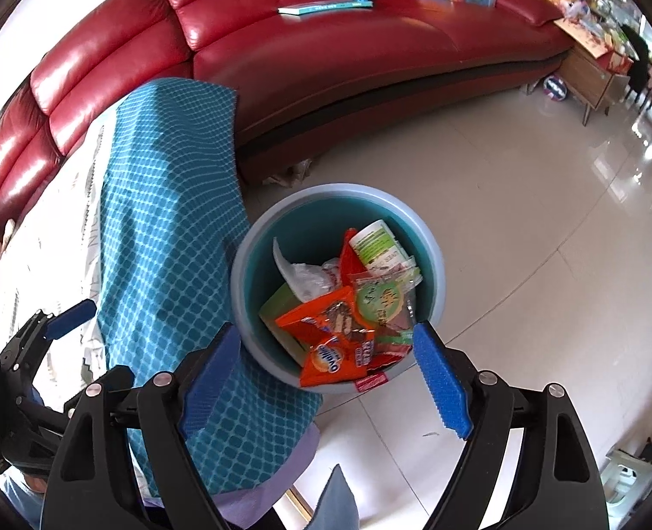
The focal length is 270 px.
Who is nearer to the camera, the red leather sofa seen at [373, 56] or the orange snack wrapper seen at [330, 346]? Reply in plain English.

The orange snack wrapper is closer to the camera.

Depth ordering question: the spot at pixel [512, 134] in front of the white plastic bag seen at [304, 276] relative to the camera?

No

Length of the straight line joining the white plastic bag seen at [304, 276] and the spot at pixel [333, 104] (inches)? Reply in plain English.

It comes to 19.7 inches.

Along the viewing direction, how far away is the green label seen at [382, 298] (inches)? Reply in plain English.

The depth is 10.4 inches.

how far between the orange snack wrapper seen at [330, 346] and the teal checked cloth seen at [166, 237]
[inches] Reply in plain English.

About 7.6 inches, straight-line.

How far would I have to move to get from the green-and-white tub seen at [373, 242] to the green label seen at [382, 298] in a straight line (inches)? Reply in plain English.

It comes to 2.7 inches.

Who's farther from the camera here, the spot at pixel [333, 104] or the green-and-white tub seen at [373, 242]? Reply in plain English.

The spot at pixel [333, 104] is more distant.

